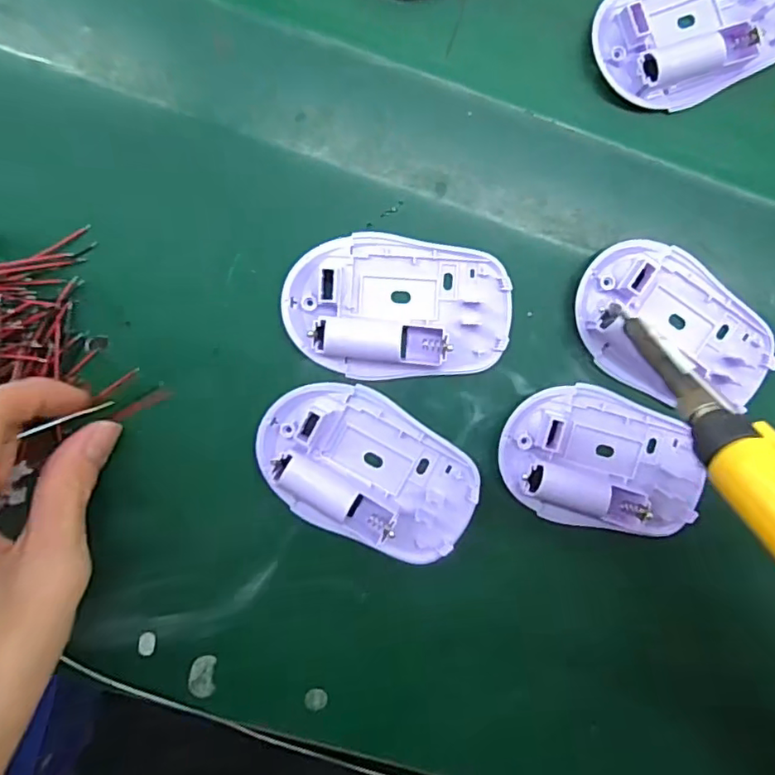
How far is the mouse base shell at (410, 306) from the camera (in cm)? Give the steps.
Edge pixels: (280, 306), (512, 306)
Actual size ≈ 10.1 cm
Size in the image = 512 − 280 = 232 px
Focal length ≈ 570 px
Distance = focal length × actual size / size in the image = 570 × 10.1 / 232 = 24.8 cm
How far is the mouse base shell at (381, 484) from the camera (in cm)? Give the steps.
Edge pixels: (269, 408), (465, 531)
Actual size ≈ 10.1 cm
Size in the image = √((465 − 269)² + (531 − 408)²) = 231 px
Distance = focal length × actual size / size in the image = 570 × 10.1 / 231 = 24.9 cm
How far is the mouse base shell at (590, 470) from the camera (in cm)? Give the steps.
Edge pixels: (498, 467), (703, 467)
Actual size ≈ 9.2 cm
Size in the image = 703 − 498 = 205 px
Distance = focal length × actual size / size in the image = 570 × 9.2 / 205 = 25.6 cm
